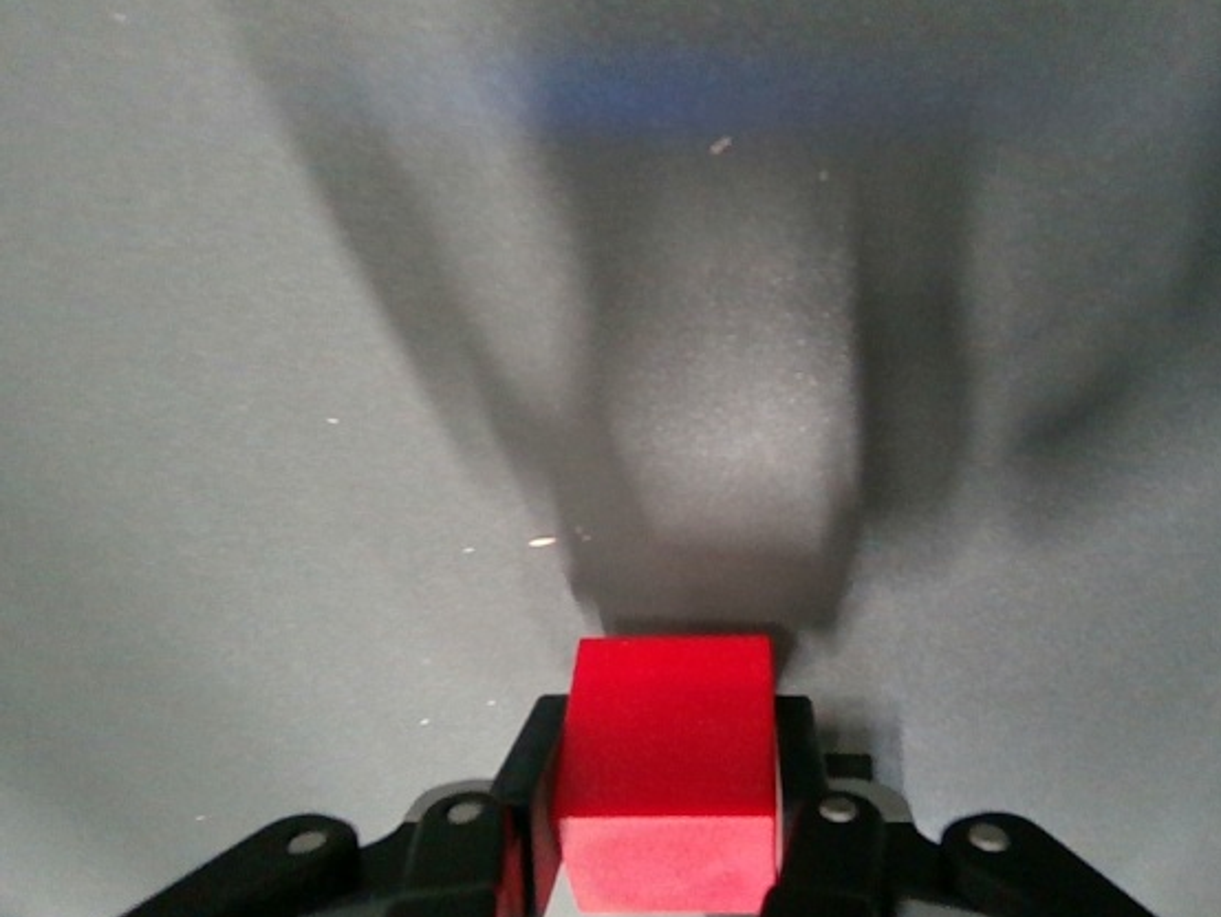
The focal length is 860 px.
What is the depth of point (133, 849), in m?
0.275
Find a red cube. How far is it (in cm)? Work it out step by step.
Pixel: (668, 768)
Edges: (665, 638), (665, 911)
Span in the image = 911 - 638 = 273 px
True span ≈ 4.5 cm
Depth = focal length · true span / span in the image = 860 · 4.5 / 273 = 14.2 cm
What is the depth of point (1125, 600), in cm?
14.6
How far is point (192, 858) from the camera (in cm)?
27.5
